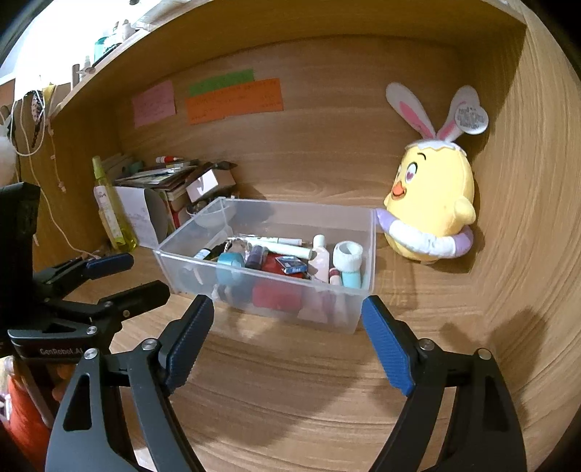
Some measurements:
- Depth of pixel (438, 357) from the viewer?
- 6.2 centimetres
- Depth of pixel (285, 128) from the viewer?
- 36.4 centimetres
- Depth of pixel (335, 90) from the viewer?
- 30.5 centimetres
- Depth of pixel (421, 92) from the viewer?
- 25.9 centimetres
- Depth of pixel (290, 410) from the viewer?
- 15.7 centimetres
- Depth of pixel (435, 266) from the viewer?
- 28.7 centimetres
